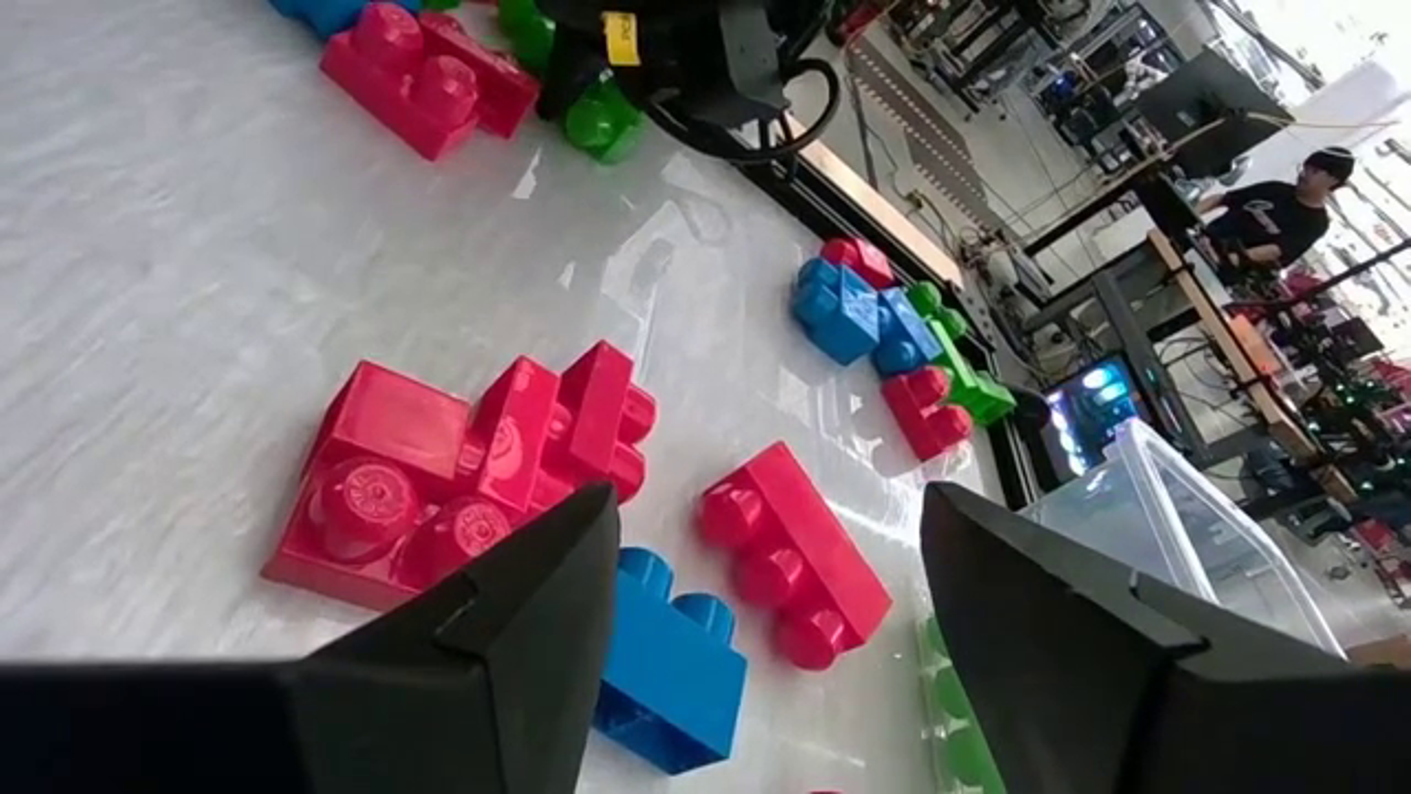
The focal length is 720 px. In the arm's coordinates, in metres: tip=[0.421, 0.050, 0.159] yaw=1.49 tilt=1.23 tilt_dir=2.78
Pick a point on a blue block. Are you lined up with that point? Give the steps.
Blue block: pixel (673, 649)
Where the gripper would land if lowered vertically: (384, 783)
Offset right in the image ≈ 0.073 m
Offset up in the image ≈ 0.049 m
Image right, in the arm's axes = (cos(yaw), sin(yaw)) = (cos(1.49), sin(1.49)) = (0.081, 0.997)
Image up, in the arm's axes = (-sin(yaw), cos(yaw)) = (-0.997, 0.081)
Move = offset right × image right + offset up × image up = 0.073 × (0.081, 0.997) + 0.049 × (-0.997, 0.081) = (-0.043, 0.077) m
New position = tip + move = (0.421, 0.050) + (-0.043, 0.077) = (0.378, 0.127) m
Distance to move = √((-0.043)² + 0.077²) = 0.088 m
Lined up (within 0.02 m)? 0.088 ≥ 0.02, so no
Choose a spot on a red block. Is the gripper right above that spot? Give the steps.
Red block: pixel (794, 554)
Where the gripper would land if lowered vertically: (384, 783)
Offset right in the image ≈ 0.138 m
Offset up in the image ≈ 0.114 m
Image right, in the arm's axes = (cos(yaw), sin(yaw)) = (cos(1.49), sin(1.49)) = (0.081, 0.997)
Image up, in the arm's axes = (-sin(yaw), cos(yaw)) = (-0.997, 0.081)
Move = offset right × image right + offset up × image up = 0.138 × (0.081, 0.997) + 0.114 × (-0.997, 0.081) = (-0.102, 0.147) m
New position = tip + move = (0.421, 0.050) + (-0.102, 0.147) = (0.319, 0.197) m
Distance to move = √((-0.102)² + 0.147²) = 0.179 m
Lined up (within 0.02 m)? 0.179 ≥ 0.02, so no
